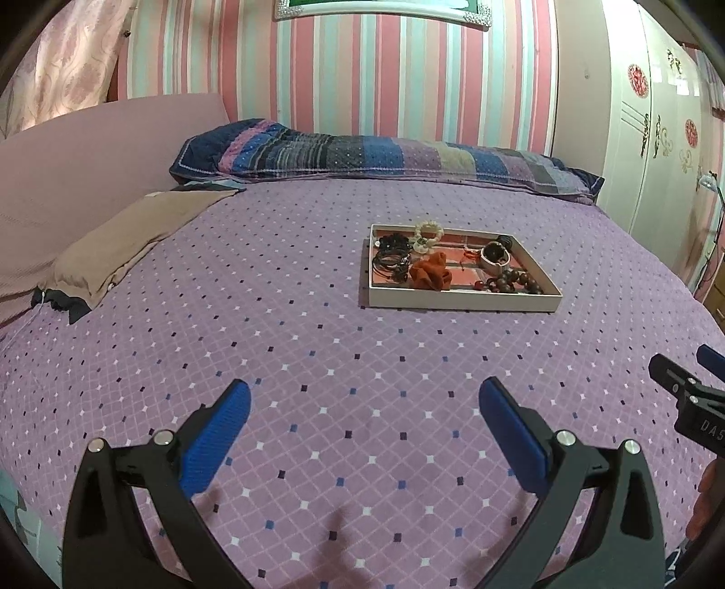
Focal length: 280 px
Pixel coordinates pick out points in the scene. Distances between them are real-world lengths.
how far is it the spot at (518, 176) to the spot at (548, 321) The Euclidean distance from the spot at (518, 176) to the spot at (548, 321) measures 101.7 cm.
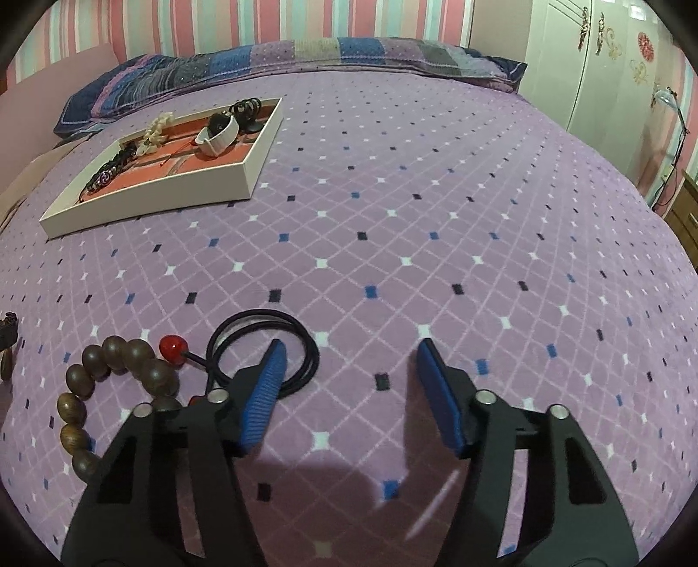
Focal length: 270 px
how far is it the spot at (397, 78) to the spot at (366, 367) The Euclidean distance from the spot at (397, 78) to the spot at (366, 367) measures 86.7 cm.
